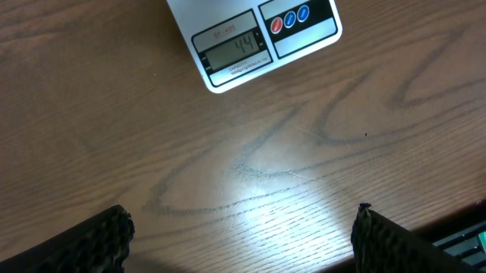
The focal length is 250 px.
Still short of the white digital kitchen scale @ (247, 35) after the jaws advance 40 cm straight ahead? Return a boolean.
False
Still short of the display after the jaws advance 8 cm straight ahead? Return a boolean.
True
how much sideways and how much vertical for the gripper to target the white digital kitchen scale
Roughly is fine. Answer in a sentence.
To center the white digital kitchen scale on the tool axis, the gripper moves 0 cm right and 6 cm up.
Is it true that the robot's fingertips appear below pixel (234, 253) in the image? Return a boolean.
False.
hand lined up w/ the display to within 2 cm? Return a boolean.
False
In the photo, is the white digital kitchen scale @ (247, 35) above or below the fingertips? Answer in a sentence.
The white digital kitchen scale @ (247, 35) appears above the fingertips in the photo.
